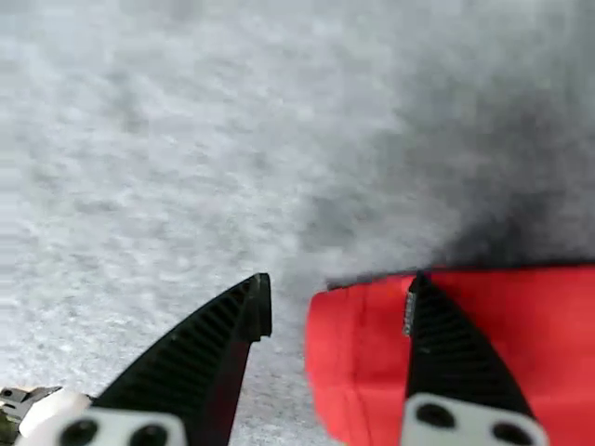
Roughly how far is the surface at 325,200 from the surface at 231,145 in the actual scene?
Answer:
roughly 1.3 in
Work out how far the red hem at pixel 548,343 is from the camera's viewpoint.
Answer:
roughly 4.3 in
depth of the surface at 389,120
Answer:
roughly 4.3 in
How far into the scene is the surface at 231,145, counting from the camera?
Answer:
roughly 4.8 in
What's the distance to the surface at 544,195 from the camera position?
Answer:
roughly 4.6 in
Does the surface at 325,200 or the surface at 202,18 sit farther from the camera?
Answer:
the surface at 325,200
